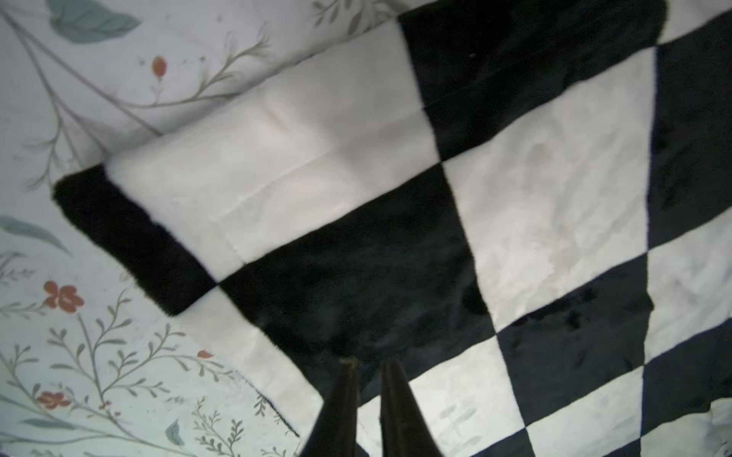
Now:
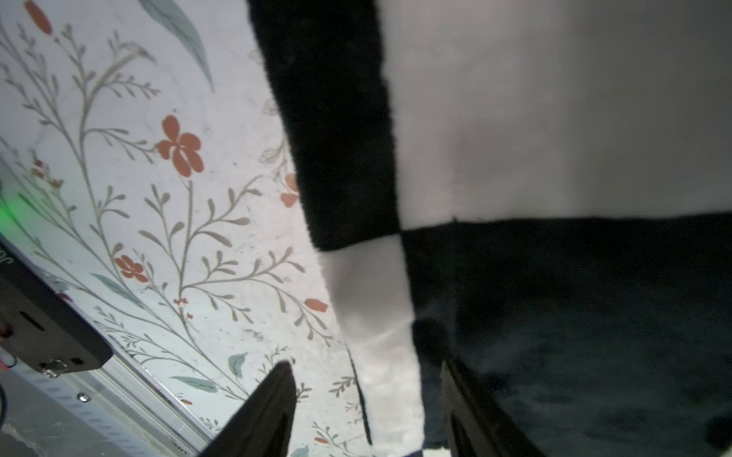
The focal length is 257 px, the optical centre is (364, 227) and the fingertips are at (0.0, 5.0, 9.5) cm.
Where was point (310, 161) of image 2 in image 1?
[139, 271]
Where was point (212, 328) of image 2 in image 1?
[140, 414]
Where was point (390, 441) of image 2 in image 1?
[306, 424]
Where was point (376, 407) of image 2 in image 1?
[280, 403]
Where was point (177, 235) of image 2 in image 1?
[82, 355]
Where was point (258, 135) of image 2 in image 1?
[112, 267]
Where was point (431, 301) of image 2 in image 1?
[259, 313]
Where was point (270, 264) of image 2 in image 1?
[159, 342]
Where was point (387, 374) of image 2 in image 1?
[270, 374]
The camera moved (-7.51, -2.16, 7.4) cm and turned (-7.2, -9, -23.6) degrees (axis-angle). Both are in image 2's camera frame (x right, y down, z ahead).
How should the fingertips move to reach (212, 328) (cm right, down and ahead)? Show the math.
In image 1: (140, 414)
Lens distortion: small, but non-square pixels can throw off triangulation
Depth by eye ≈ 14.5 cm
Right of the camera ≈ -8.7 cm
Down from the camera ≈ 5.4 cm
From the fingertips = (right, down, depth) - fingertips = (-8.7, 5.4, 14.5) - (0.0, 5.0, 9.5) = (-8.7, 0.4, 5.0) cm
Between the fingers? no
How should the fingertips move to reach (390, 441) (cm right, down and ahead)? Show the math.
In image 1: (306, 424)
Lens distortion: small
With the camera's turn undone = (306, 424) rotated by (7.2, 9, 23.6) degrees = (290, 345)
Parallax in x = 290 - 390 = -100 px
Pixels from centre = 290 - 364 = -74 px
Depth = (focal length * move right - pixels from centre * move ahead) / parallax = (257 * (-7.51) - (-74) * 7.4) / (-100) = (-1930.07 - (-547.6)) / (-100) = -1382.47 / (-100) = 13.8 cm
Right of the camera ≈ 1.4 cm
Down from the camera ≈ 10.8 cm
From the fingertips = (right, down, depth) - fingertips = (1.4, 10.8, 13.8) - (0.0, 5.0, 9.5) = (1.4, 5.8, 4.3) cm
Between the fingers? no
